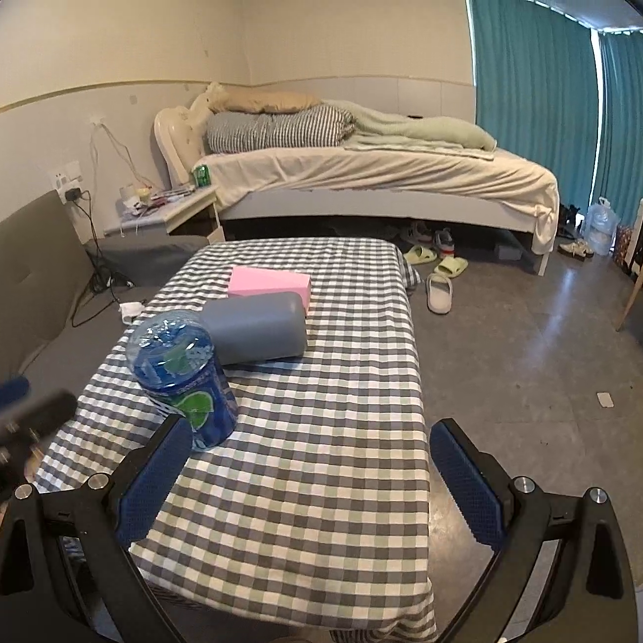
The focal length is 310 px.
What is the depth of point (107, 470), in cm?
22.1
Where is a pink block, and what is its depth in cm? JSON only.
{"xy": [248, 280], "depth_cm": 35.5}
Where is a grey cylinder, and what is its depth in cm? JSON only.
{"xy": [258, 327], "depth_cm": 28.9}
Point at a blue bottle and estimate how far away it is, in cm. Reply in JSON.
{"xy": [170, 358], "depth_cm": 19.7}
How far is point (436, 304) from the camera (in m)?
1.182
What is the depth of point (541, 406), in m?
0.767
